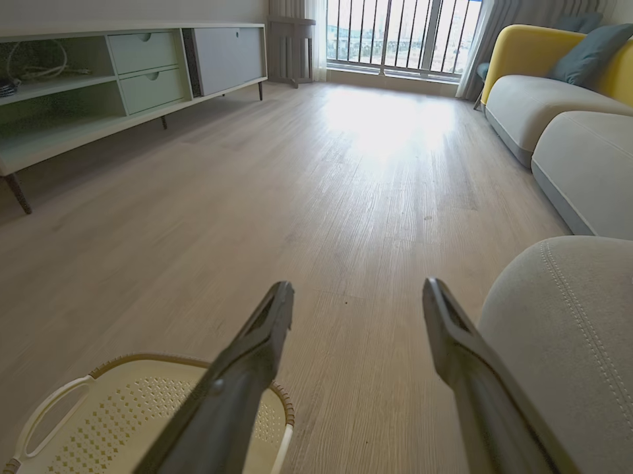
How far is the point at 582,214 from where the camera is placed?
3.107 feet

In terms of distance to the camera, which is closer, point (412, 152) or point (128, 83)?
point (128, 83)

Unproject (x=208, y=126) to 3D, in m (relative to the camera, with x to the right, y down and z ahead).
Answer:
(-0.637, -0.662, 2.029)

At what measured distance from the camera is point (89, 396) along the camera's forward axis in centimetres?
46.8

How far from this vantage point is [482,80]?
2891 mm

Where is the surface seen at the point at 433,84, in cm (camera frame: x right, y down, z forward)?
(122.9, -160.8, 331.1)

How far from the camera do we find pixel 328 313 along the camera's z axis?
2.556 ft

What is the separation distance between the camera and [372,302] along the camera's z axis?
2.649ft

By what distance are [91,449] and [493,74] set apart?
3.049m

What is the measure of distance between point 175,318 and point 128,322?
0.328 ft

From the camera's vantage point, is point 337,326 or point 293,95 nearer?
point 337,326

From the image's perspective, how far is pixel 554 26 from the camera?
8.963 feet

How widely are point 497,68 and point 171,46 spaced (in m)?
2.272

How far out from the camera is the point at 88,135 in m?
1.272

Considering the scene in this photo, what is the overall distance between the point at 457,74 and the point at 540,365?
386.5cm

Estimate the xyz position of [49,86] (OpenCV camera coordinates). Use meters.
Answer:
(-0.880, -0.498, 1.145)

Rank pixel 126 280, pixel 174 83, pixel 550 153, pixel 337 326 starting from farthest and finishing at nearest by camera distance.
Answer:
1. pixel 174 83
2. pixel 550 153
3. pixel 126 280
4. pixel 337 326

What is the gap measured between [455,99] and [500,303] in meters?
3.205

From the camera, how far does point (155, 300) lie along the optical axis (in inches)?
32.48

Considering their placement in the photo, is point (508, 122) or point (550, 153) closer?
point (550, 153)

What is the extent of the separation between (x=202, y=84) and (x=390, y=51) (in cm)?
250.3

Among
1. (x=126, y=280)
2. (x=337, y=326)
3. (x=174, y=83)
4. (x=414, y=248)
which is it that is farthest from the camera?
(x=174, y=83)

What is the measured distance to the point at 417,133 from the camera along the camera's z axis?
2050 mm
